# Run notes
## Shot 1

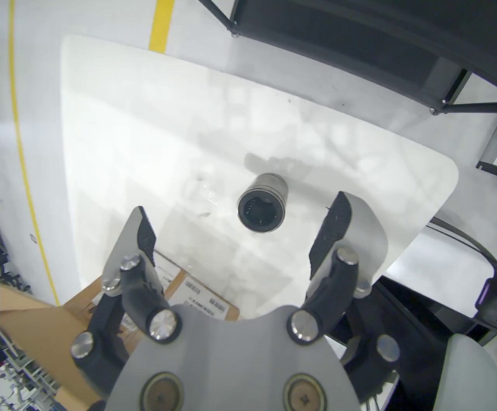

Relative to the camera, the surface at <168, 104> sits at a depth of 10 inches.
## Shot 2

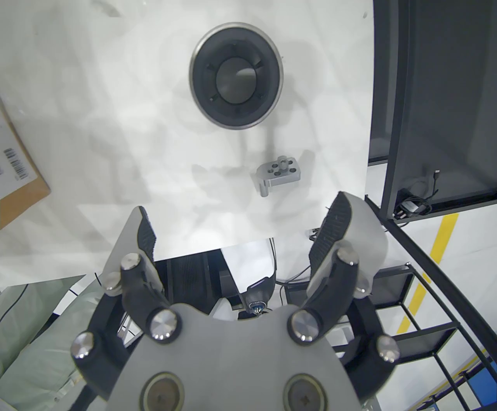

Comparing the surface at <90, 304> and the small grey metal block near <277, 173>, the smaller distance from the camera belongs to the small grey metal block near <277, 173>.
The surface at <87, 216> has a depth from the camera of 9 inches.
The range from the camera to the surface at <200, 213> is 9 inches.
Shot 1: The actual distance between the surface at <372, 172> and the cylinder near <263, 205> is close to 5 inches.
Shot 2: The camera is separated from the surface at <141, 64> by 6 inches.
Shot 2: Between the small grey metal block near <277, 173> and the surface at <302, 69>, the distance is 4 inches.
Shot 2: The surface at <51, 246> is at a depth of 11 inches.
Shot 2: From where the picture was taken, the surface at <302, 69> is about 6 inches away.
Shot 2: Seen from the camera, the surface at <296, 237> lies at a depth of 40 inches.
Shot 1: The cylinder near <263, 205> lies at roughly 8 inches from the camera.
